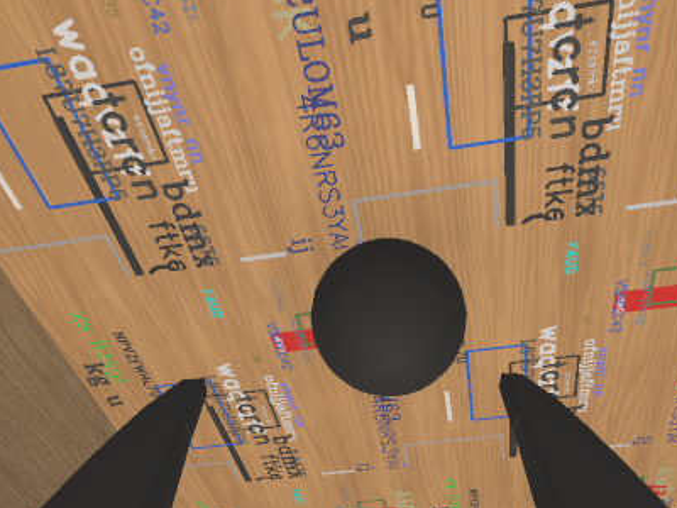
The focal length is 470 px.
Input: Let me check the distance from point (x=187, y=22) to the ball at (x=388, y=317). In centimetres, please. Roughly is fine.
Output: about 12 centimetres
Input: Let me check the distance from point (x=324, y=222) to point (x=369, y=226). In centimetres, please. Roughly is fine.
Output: about 2 centimetres
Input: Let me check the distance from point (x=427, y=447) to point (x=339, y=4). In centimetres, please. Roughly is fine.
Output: about 25 centimetres
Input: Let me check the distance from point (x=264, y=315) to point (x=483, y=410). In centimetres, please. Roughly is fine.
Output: about 14 centimetres
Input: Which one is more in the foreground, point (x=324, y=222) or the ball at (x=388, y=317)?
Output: the ball at (x=388, y=317)
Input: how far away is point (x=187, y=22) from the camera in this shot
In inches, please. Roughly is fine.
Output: about 6 inches
